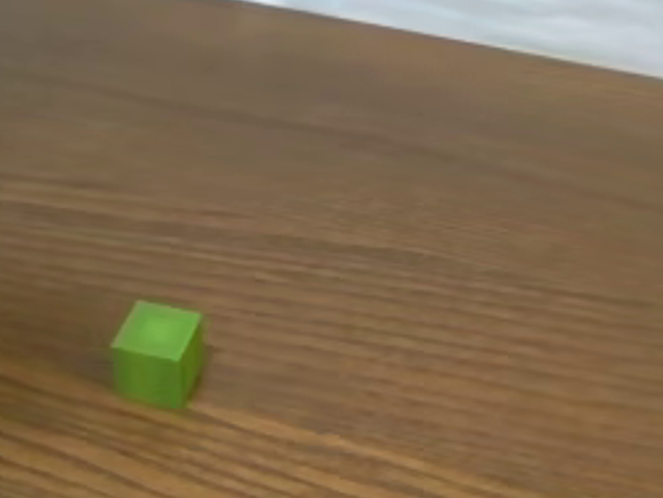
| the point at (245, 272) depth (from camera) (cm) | 39.5 |
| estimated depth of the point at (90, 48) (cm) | 56.3 |
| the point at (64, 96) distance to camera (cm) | 50.9 |
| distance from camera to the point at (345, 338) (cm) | 36.8 |
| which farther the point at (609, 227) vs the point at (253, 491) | point at (609, 227) |
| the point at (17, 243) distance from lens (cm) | 39.7 |
